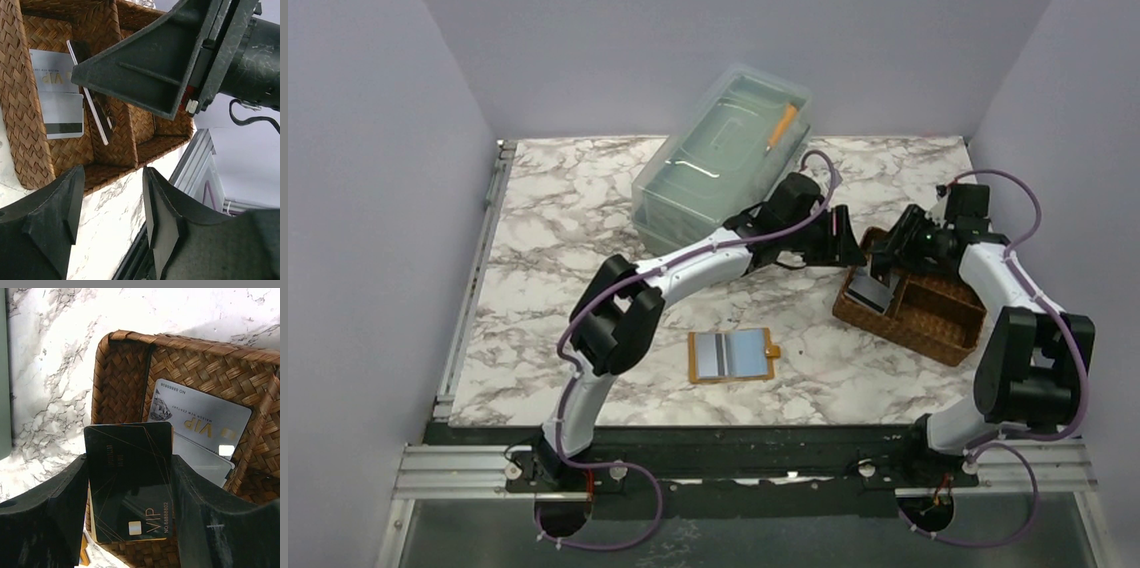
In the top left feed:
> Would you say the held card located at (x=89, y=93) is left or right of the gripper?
left
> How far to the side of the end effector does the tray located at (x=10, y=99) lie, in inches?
3.7 inches left
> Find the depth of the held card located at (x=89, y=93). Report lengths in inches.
6.9 inches
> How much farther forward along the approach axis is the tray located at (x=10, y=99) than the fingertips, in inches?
3.1 inches
